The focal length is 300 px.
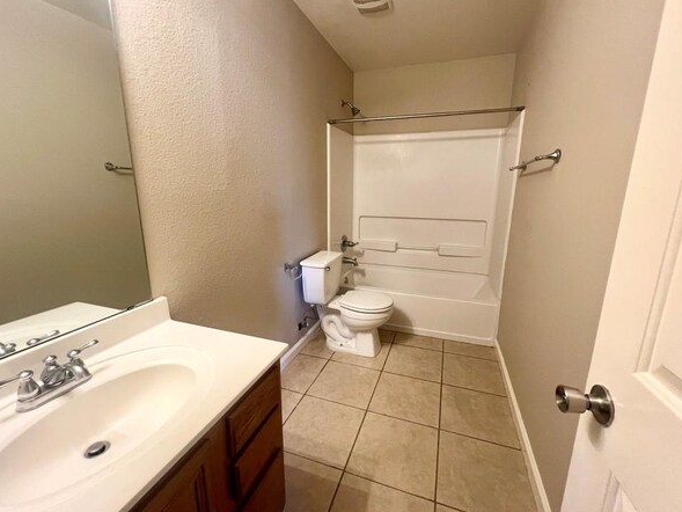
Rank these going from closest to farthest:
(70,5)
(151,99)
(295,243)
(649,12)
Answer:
(649,12), (70,5), (151,99), (295,243)

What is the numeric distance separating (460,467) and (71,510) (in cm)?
144

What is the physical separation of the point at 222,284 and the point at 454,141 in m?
2.34

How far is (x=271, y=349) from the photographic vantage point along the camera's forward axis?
957mm

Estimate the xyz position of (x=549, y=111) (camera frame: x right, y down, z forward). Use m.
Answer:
(1.03, -0.71, 1.43)

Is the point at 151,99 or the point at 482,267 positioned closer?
the point at 151,99

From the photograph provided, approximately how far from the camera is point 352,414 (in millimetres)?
1670

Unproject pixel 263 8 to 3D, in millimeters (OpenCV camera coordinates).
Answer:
(-405, -1297, 1545)

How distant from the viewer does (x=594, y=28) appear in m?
0.98

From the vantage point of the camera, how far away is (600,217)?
0.87m

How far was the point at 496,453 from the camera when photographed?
1.42 metres

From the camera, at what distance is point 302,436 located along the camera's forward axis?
1.53 m

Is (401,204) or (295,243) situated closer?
(295,243)

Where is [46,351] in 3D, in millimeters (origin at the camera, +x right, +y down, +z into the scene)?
(-807, 262, 829)

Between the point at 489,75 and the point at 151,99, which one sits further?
the point at 489,75

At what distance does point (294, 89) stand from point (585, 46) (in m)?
1.48

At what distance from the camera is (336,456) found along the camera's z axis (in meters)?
1.42

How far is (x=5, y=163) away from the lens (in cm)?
75

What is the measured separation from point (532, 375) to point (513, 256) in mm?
829

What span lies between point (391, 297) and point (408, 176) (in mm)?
1197

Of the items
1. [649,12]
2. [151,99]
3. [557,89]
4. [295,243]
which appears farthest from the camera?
[295,243]

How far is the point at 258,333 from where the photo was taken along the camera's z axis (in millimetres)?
1736

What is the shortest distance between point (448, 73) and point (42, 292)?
300 cm
